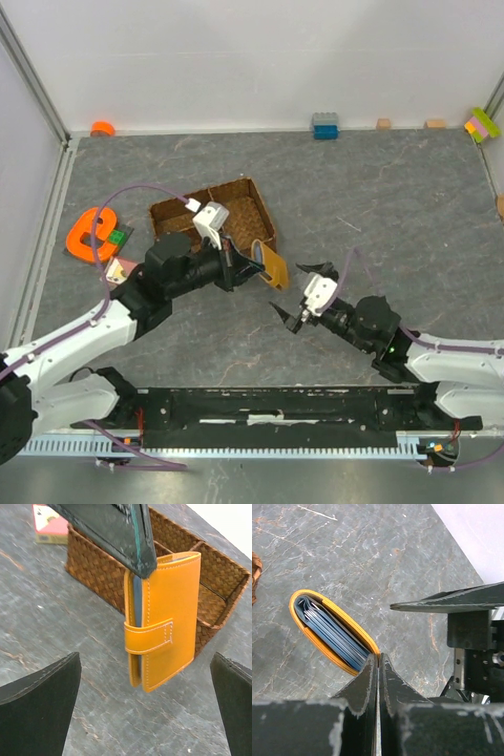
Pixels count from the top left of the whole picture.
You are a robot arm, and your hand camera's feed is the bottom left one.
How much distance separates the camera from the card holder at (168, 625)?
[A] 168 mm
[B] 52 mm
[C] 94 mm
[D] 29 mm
A

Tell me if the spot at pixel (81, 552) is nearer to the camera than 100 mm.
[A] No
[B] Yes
A

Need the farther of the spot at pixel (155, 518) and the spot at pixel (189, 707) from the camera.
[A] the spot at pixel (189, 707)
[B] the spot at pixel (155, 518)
B

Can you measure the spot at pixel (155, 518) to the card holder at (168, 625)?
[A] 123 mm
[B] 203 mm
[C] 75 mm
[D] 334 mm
D

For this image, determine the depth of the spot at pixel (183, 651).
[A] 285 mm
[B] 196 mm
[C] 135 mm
B

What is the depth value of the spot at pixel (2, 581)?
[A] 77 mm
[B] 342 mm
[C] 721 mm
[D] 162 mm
B

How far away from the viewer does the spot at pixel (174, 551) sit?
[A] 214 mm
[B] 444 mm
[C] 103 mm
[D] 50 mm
B

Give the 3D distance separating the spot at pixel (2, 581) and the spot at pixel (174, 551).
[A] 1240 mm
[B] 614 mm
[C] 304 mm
C

